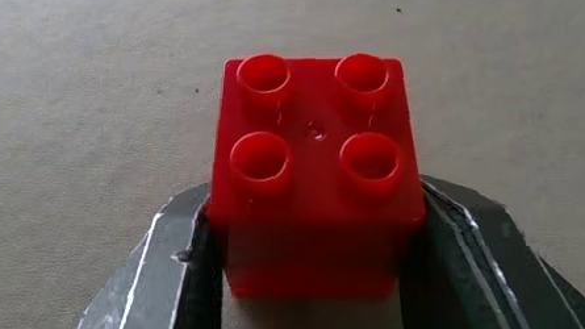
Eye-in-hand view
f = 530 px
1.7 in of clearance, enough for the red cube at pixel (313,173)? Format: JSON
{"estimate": true}
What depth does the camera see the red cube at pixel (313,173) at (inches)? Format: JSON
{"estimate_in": 3}
